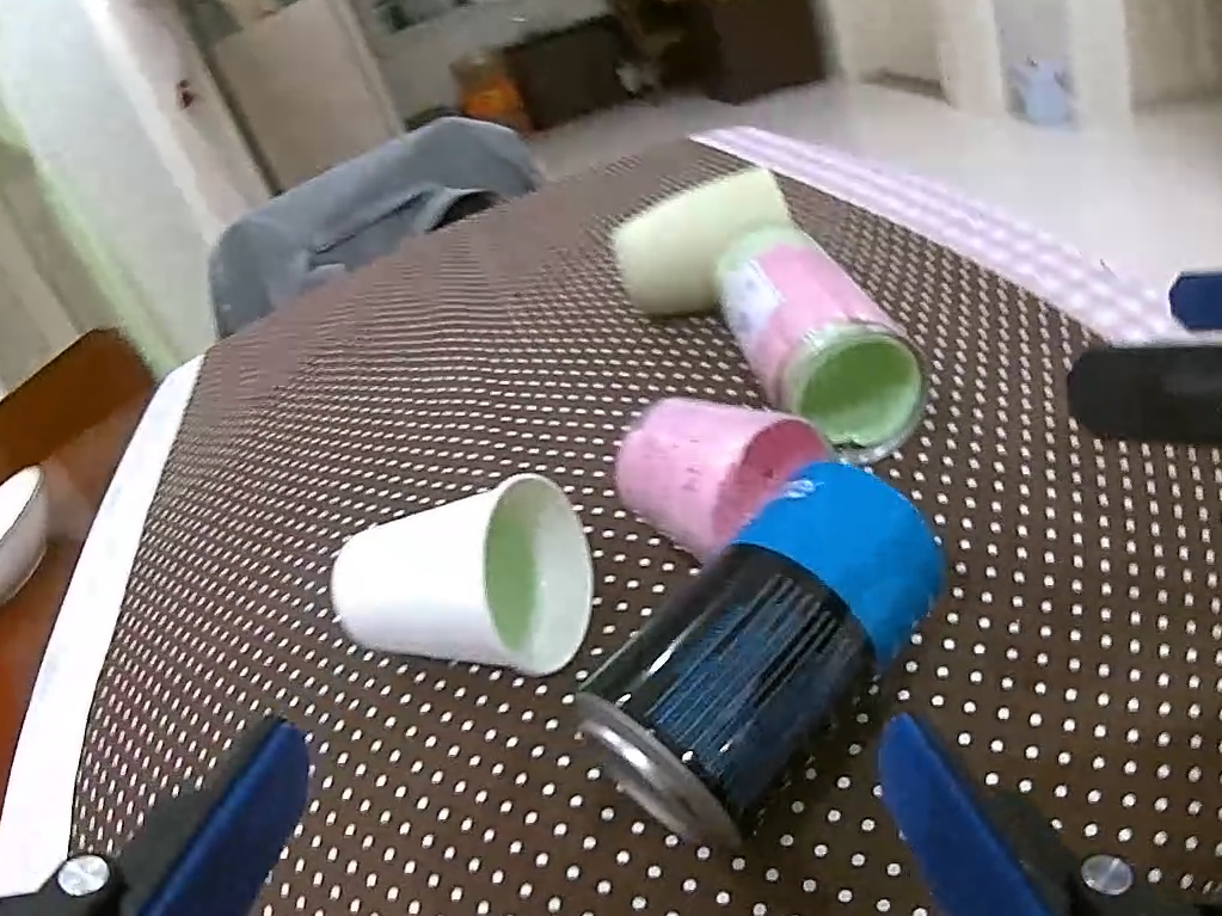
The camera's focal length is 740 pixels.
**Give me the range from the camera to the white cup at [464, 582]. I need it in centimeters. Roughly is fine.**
24 cm.

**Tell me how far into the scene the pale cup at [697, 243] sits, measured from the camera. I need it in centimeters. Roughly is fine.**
40 cm or so.

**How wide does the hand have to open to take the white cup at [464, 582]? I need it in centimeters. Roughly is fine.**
Looks like 6 cm.

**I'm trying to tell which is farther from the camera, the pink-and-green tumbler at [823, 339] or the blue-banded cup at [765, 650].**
The pink-and-green tumbler, I'd say.

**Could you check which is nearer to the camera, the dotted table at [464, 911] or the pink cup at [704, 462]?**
The dotted table is closer to the camera.

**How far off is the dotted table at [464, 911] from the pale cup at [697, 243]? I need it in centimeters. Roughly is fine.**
They're about 35 cm apart.

